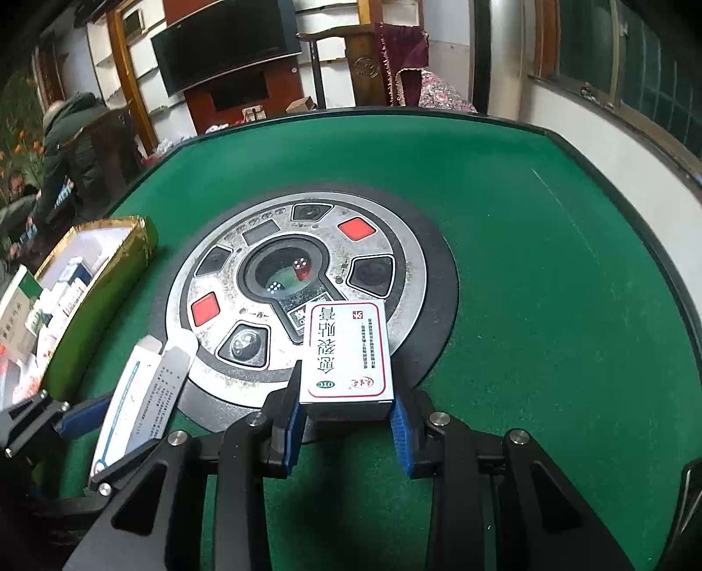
[request] Nearer to camera: the spot at (517, 158), or the spot at (443, 226)? Tell me briefly.
[reply] Going with the spot at (443, 226).
[request] Which is farther out, the spot at (535, 321) or the spot at (246, 441)? Answer in a sentence.
[reply] The spot at (535, 321) is further.
[request] Work out how far the spot at (399, 328) is from the spot at (260, 316). Tell me briefly.
[reply] Straight line: 0.081 meters.
[request] Distance of the spot at (449, 312) from camera < 0.07 meters? Reply YES or NO.
[reply] NO
